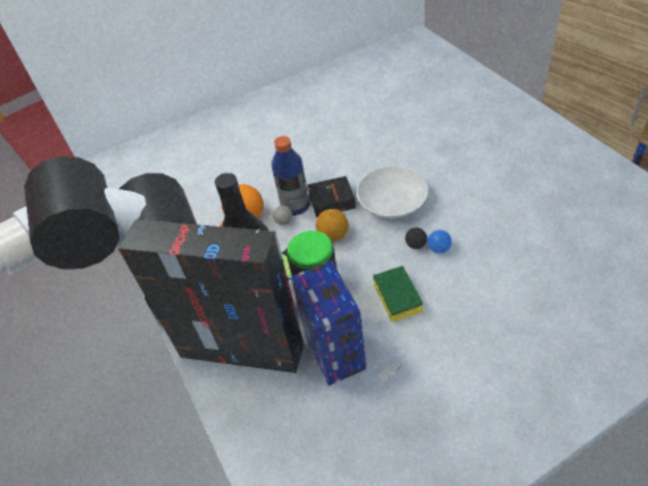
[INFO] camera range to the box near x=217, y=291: 77.3 cm
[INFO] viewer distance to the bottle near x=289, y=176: 105.6 cm
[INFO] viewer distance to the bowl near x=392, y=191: 114.3 cm
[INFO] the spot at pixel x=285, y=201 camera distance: 110.8 cm
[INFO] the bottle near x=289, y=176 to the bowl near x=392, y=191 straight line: 21.8 cm
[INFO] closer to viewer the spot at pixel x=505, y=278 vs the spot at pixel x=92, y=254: the spot at pixel x=92, y=254
